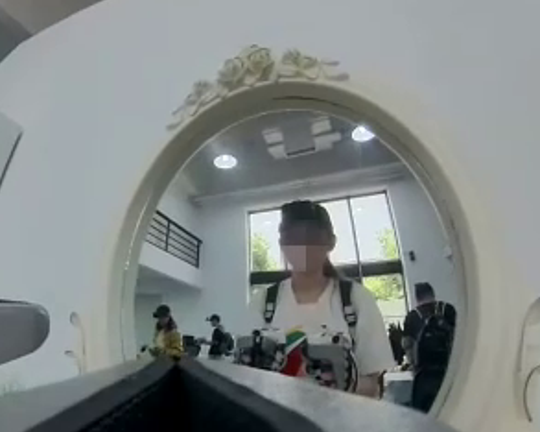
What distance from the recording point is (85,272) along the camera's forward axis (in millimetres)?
414

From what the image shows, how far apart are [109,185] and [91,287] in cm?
21.6

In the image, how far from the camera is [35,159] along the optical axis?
639 millimetres

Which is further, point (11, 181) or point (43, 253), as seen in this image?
point (11, 181)

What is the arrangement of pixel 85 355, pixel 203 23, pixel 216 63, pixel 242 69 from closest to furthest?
pixel 85 355
pixel 242 69
pixel 216 63
pixel 203 23

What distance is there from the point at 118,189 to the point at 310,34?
46.7cm

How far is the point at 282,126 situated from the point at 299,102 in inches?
1.83

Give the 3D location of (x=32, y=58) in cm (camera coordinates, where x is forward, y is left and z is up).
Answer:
(114.9, 136.9, 102.1)

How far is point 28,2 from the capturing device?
1.964 metres

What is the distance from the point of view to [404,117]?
1.215 ft

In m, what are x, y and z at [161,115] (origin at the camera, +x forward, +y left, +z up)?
(0.504, 0.206, 0.204)

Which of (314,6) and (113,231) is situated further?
(314,6)

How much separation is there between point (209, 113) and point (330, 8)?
13.61 inches

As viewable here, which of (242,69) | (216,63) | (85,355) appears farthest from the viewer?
(216,63)

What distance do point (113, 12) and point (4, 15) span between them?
10.158 feet

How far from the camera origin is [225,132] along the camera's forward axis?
473mm

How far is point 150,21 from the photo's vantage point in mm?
738

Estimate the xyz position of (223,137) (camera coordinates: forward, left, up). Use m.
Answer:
(0.470, 0.075, 0.136)

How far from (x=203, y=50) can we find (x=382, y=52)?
1.191 feet

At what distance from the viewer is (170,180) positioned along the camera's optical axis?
0.457m

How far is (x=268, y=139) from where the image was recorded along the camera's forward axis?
449 mm

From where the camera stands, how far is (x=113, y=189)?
0.471 meters

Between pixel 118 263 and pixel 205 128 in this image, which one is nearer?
pixel 118 263
